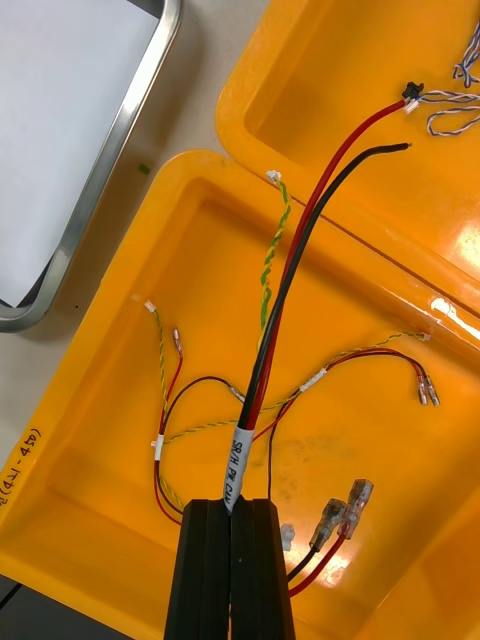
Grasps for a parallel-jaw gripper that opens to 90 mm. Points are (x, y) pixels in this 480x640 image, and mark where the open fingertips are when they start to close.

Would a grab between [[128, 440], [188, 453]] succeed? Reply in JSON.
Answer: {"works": true}

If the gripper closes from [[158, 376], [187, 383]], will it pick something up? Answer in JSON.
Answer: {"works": false, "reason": "slips"}

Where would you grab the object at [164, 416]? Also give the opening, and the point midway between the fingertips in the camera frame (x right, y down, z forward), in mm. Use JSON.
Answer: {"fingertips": [[141, 425], [183, 438]], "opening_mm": 35, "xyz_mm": [-54, 88, 307]}

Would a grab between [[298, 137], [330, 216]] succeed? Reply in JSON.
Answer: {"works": false, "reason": "slips"}

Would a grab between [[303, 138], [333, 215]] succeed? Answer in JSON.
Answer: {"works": false, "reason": "blocked"}

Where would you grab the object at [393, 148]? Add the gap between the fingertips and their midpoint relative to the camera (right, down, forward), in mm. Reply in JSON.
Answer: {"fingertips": [[359, 111], [388, 190]], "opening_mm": 45, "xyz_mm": [78, -92, 214]}

